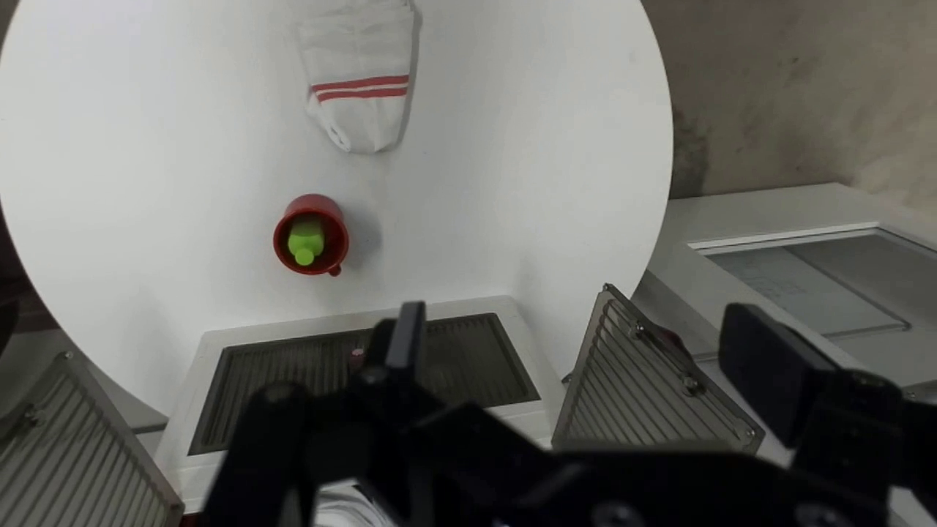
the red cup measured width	96mm
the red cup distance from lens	724mm
